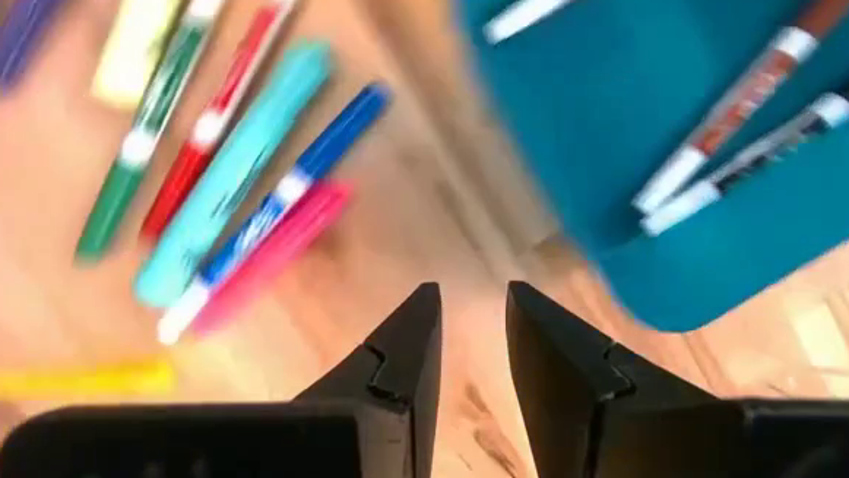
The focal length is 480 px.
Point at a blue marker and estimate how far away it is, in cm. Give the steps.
Pixel: (317, 160)
Endpoints: (176, 317), (383, 87)
Span in the image = √((383 − 176)² + (317 − 87)²) = 309 px
Real span ≈ 12.7 cm
Depth = focal length × real span / span in the image = 480 × 12.7 / 309 = 19.7 cm
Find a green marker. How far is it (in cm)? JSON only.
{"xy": [187, 44], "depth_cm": 18.6}
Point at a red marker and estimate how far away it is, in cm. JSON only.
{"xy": [198, 151], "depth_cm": 18.9}
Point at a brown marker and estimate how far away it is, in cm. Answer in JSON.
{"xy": [795, 43], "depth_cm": 18.0}
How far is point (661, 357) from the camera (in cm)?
20.2
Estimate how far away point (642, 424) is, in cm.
5.0
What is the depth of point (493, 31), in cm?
18.9
